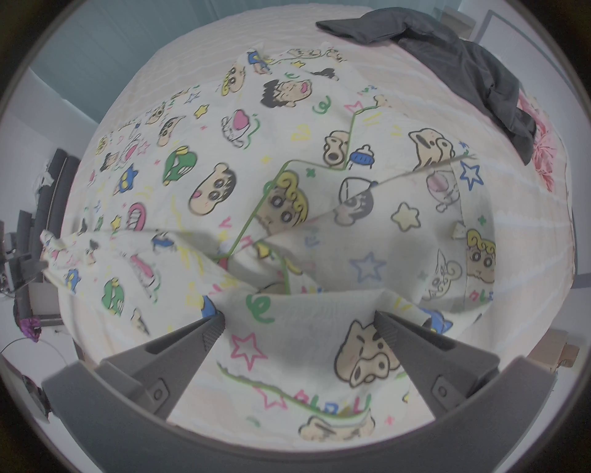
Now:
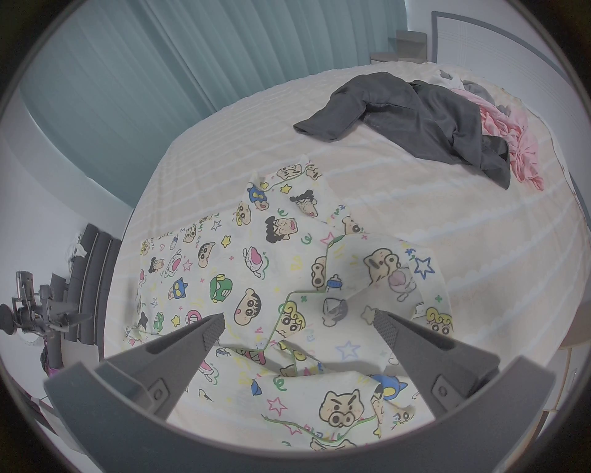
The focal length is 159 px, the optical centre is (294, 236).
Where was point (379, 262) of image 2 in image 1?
[429, 142]
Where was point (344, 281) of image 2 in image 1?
[379, 157]
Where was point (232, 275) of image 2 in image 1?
[200, 147]
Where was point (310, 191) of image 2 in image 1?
[331, 69]
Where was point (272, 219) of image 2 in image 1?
[275, 83]
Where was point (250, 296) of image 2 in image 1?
[220, 173]
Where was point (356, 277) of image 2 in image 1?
[398, 153]
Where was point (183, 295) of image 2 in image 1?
[130, 186]
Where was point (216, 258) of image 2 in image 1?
[181, 131]
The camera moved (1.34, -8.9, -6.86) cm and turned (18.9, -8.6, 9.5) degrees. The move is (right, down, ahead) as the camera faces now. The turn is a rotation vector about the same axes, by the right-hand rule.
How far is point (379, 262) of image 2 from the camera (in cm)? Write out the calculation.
Match in image 1: (429, 142)
Lens distortion: too large to triangulate
Depth by eye: about 16.3 cm
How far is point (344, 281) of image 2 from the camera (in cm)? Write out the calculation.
Match in image 1: (379, 157)
Lens distortion: too large to triangulate
Depth by eye: about 17.9 cm
